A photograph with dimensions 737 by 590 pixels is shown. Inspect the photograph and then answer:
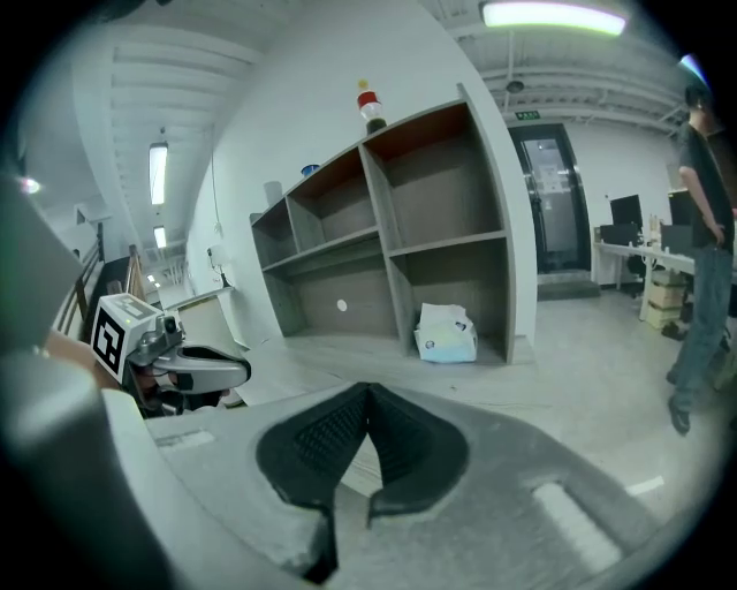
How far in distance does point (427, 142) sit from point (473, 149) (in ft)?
0.39

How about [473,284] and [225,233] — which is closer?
[473,284]

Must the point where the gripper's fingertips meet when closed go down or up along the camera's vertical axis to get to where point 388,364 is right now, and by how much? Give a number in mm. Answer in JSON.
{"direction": "down", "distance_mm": 131}

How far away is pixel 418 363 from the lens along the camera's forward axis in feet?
1.37

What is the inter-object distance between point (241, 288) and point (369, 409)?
156.7cm

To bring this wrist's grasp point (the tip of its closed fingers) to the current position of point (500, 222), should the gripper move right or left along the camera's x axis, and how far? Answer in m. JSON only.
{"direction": "right", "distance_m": 0.269}

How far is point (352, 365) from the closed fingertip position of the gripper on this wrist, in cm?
39.5

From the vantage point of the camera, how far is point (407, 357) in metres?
0.45

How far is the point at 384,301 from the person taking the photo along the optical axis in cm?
58.9

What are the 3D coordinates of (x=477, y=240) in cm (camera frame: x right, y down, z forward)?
(20.0, -10.3, 28.6)

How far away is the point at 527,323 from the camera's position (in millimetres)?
373

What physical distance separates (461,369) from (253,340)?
1708mm

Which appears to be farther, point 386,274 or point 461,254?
point 386,274

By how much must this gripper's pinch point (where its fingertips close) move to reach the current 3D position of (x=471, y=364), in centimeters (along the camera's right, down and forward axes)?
(24.4, 10.9, 25.1)

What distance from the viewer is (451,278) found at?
17.88 inches

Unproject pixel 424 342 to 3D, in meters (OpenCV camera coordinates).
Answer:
(0.132, 0.115, 0.403)

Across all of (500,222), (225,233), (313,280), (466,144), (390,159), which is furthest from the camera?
(225,233)

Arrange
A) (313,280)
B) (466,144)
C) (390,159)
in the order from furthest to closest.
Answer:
(313,280), (390,159), (466,144)

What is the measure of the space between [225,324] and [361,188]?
1.18 meters

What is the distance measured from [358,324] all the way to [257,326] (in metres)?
1.07

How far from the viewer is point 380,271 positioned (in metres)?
0.56

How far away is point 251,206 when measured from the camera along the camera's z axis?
33.29 inches

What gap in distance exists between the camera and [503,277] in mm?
346

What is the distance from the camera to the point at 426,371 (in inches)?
14.96

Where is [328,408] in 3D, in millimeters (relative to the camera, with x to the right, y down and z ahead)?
(-19, 52, 71)

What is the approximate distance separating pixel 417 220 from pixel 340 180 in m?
0.29

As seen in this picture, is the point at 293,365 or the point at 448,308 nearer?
the point at 448,308
